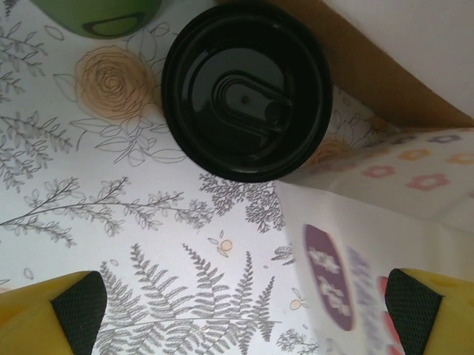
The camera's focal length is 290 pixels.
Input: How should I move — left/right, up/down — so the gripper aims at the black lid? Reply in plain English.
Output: 0.2 cm right and 4.7 cm up, roughly.
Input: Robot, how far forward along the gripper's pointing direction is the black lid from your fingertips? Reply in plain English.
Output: Roughly 9.8 cm ahead of the tips.
